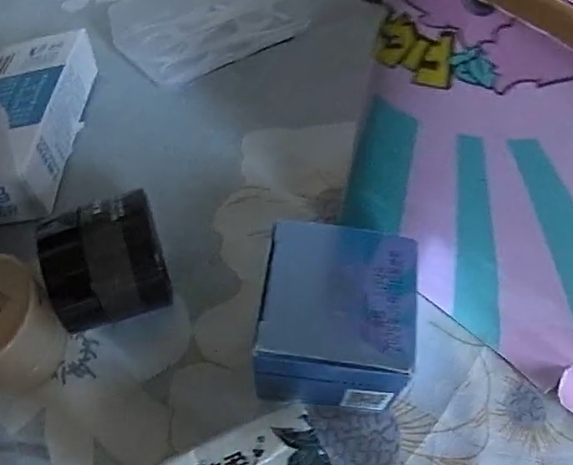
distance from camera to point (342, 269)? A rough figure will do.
about 0.13 metres
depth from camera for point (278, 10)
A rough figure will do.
about 0.24 metres
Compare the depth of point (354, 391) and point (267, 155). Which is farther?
point (267, 155)
